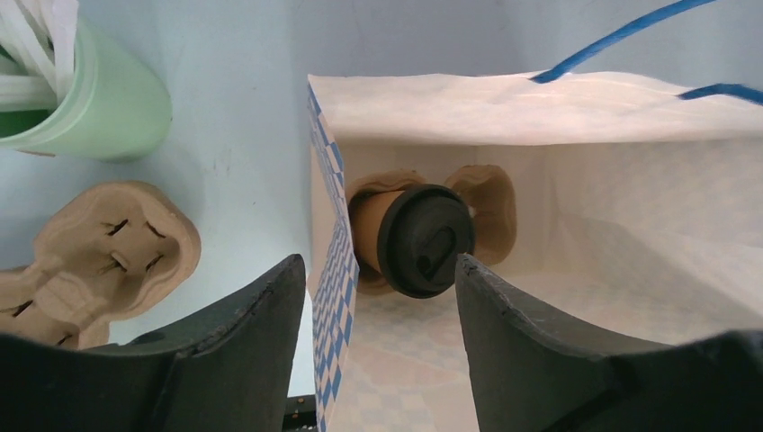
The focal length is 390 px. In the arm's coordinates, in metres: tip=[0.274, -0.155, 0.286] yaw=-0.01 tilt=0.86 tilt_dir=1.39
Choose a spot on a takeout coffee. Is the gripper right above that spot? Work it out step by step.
Takeout coffee: pixel (425, 238)
Where the gripper would land: (333, 224)
Offset right in the image ≈ 0.057 m
Offset up in the image ≈ -0.002 m
Image right, in the arm's axes = (cos(yaw), sin(yaw)) = (cos(-0.01), sin(-0.01)) = (1.000, -0.010)
Image up, in the arm's axes = (-sin(yaw), cos(yaw)) = (0.010, 1.000)
Move = offset right × image right + offset up × image up = 0.057 × (1.000, -0.010) + (-0.002) × (0.010, 1.000) = (0.057, -0.003) m
Target = tip + move = (0.274, -0.155) + (0.057, -0.003) = (0.331, -0.158) m
Length of the move = √(0.057² + (-0.003)²) = 0.057 m
Lined up (within 0.02 m)? 0.057 ≥ 0.02, so no
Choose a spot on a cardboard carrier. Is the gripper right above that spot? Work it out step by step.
Cardboard carrier: pixel (494, 202)
Where the gripper would land: (333, 224)
Offset right in the image ≈ 0.171 m
Offset up in the image ≈ 0.023 m
Image right, in the arm's axes = (cos(yaw), sin(yaw)) = (cos(-0.01), sin(-0.01)) = (1.000, -0.010)
Image up, in the arm's axes = (-sin(yaw), cos(yaw)) = (0.010, 1.000)
Move = offset right × image right + offset up × image up = 0.171 × (1.000, -0.010) + 0.023 × (0.010, 1.000) = (0.171, 0.021) m
Target = tip + move = (0.274, -0.155) + (0.171, 0.021) = (0.445, -0.134) m
Length of the move = √(0.171² + 0.021²) = 0.172 m
Lined up (within 0.02 m)? 0.172 ≥ 0.02, so no
